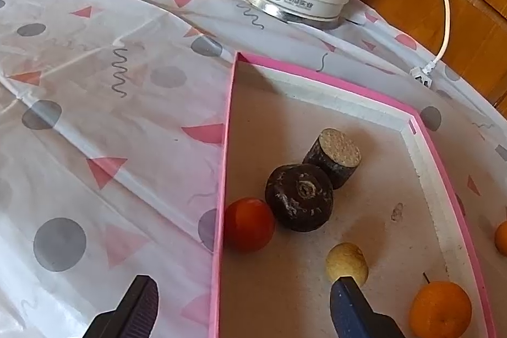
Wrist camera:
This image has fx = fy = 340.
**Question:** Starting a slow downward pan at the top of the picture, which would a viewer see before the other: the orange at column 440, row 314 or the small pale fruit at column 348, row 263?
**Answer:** the small pale fruit

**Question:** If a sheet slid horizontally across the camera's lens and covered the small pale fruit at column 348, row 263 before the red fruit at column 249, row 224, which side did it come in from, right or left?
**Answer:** right

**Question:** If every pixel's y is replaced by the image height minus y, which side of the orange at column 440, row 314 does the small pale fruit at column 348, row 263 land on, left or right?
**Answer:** left

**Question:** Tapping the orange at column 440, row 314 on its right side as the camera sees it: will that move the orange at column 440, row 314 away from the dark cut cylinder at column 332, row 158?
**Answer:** no

